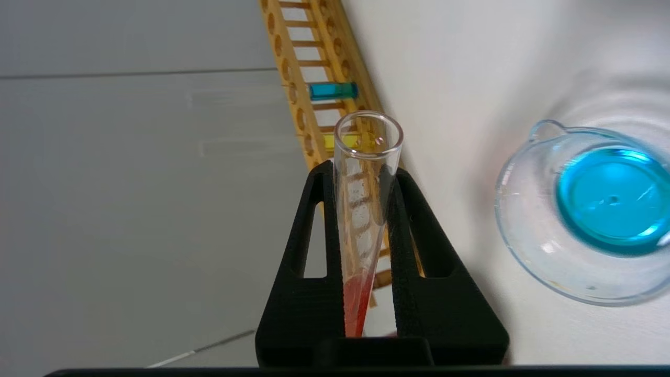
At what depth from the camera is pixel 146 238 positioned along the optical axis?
438mm

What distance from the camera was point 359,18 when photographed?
366 mm

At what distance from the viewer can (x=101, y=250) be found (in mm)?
417

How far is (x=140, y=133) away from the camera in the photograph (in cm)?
47.7

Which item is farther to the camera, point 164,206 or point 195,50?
point 195,50

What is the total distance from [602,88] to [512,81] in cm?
5.4

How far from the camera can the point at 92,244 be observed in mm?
416

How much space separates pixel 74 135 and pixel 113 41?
0.530 ft

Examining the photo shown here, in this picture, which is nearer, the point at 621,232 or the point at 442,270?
the point at 442,270

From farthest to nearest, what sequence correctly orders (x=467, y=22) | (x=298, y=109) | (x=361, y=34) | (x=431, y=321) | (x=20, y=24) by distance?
1. (x=20, y=24)
2. (x=361, y=34)
3. (x=298, y=109)
4. (x=467, y=22)
5. (x=431, y=321)

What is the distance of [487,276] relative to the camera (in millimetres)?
274

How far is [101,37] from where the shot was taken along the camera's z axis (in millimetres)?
497

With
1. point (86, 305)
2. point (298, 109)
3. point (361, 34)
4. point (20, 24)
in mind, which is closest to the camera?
point (298, 109)

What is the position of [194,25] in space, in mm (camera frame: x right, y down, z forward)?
(-228, -266, 558)

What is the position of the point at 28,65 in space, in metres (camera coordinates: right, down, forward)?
(-0.409, -0.163, 0.451)

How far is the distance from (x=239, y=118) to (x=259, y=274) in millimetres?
244

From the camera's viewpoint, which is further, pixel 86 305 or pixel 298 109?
pixel 86 305

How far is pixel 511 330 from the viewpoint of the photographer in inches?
10.34

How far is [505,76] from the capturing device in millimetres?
229

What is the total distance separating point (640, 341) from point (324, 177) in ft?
0.68

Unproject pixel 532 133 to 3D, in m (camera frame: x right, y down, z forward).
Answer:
(0.131, -0.034, 0.219)

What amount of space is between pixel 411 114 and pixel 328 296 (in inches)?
10.65

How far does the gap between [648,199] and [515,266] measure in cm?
9.9
